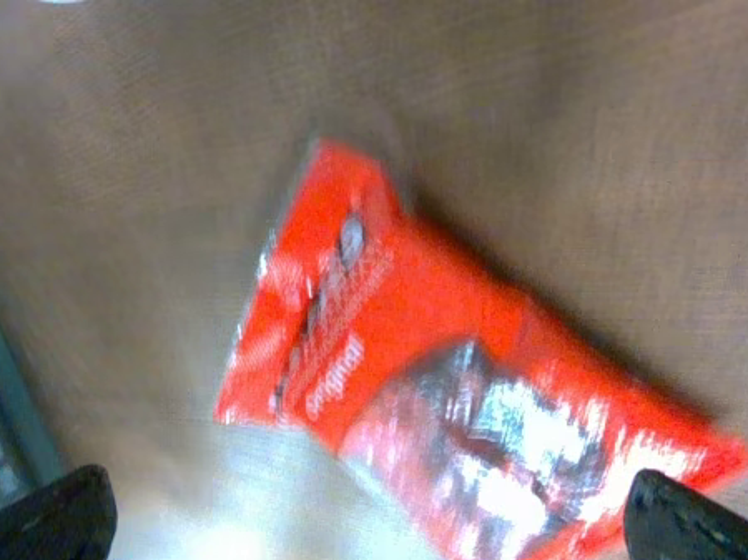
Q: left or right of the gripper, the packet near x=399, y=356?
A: right
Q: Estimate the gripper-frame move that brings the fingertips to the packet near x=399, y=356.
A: right 1.3 cm, down 4.5 cm, forward 12.3 cm
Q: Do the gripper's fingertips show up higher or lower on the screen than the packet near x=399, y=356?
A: lower
